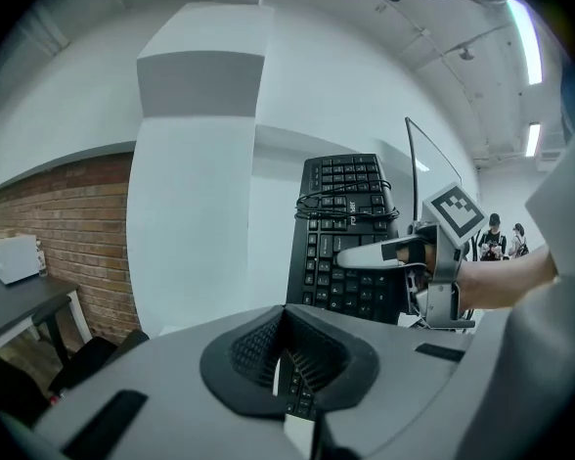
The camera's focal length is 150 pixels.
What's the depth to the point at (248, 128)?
432 millimetres

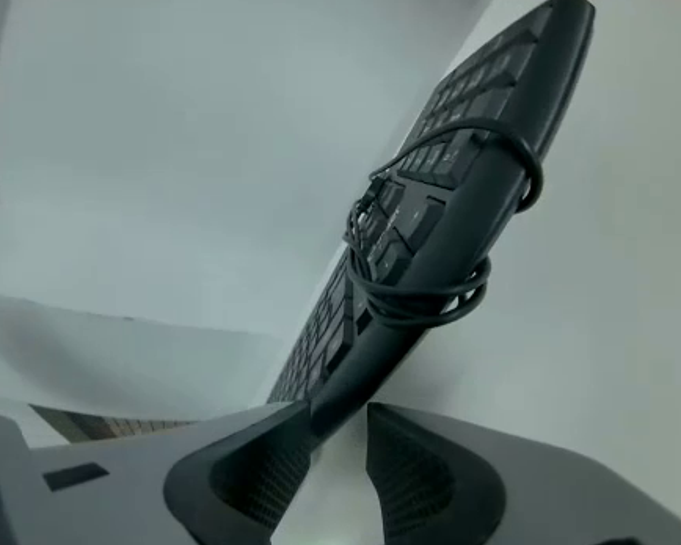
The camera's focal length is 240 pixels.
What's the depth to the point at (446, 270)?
67 millimetres

